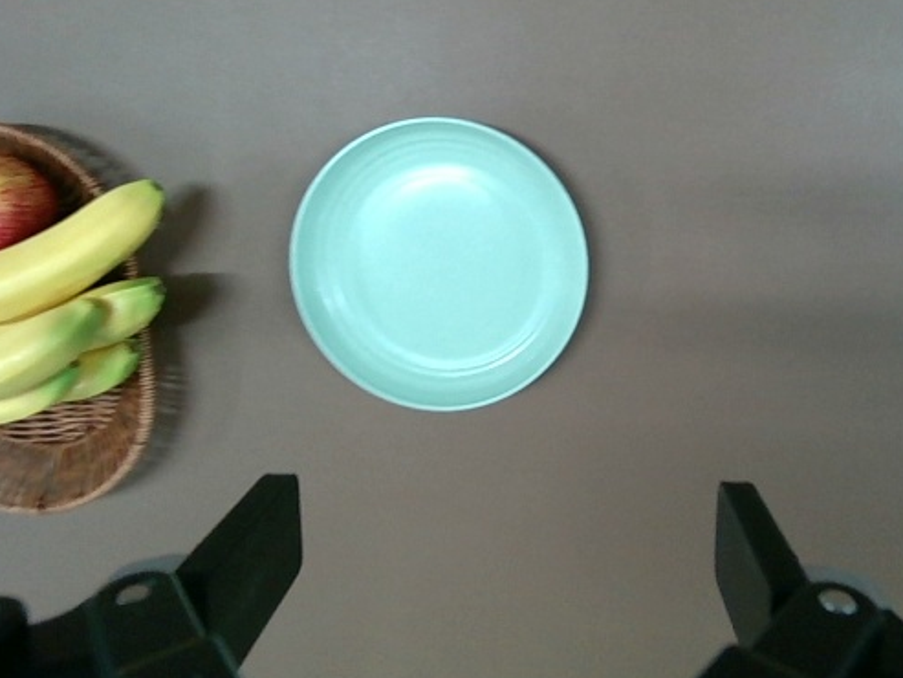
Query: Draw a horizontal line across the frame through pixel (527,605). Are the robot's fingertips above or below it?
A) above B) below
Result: A
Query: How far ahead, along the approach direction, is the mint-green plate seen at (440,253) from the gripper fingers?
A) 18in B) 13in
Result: B
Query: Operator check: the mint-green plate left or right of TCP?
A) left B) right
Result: A
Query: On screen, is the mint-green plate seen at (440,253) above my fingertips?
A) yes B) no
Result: A
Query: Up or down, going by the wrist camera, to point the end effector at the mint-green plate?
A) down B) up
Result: B
